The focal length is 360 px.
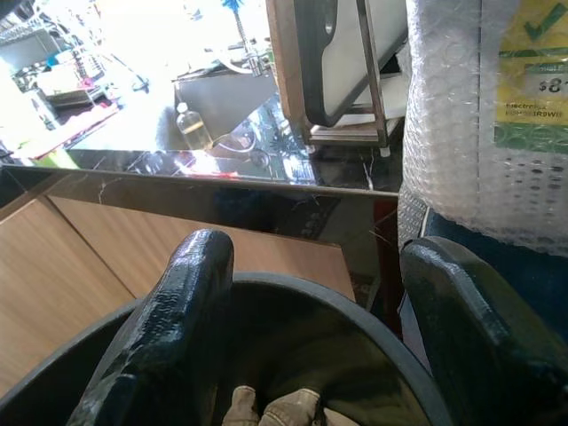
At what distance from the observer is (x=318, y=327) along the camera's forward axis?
0.238 m

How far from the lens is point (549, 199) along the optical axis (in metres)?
0.181

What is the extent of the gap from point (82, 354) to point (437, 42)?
30.1 cm

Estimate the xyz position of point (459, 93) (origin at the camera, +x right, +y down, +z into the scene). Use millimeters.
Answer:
(82, -56, 171)

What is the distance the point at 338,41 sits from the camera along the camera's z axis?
1.140 ft

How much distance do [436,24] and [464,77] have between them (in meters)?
0.027

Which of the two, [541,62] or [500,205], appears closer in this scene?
[541,62]

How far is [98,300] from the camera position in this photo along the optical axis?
44.66 inches

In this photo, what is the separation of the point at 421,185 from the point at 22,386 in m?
0.307

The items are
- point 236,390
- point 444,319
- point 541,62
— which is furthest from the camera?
point 236,390

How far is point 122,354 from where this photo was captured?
0.058 m

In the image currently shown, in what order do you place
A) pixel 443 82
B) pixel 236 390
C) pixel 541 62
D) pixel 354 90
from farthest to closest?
pixel 354 90, pixel 236 390, pixel 443 82, pixel 541 62

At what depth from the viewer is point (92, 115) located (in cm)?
116.3

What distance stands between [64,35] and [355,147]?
4.010 ft

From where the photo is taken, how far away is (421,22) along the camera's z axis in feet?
0.527

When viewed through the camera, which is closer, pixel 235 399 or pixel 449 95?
pixel 449 95

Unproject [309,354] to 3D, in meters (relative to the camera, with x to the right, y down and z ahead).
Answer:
(0.018, 0.109, 0.274)

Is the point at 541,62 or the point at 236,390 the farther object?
the point at 236,390

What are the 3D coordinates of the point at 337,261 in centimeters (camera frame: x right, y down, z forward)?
(7.3, 7.1, 51.5)

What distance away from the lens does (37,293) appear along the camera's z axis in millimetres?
1064

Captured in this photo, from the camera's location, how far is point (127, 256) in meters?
1.021

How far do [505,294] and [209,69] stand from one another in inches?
45.80

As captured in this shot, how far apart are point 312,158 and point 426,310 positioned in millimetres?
429
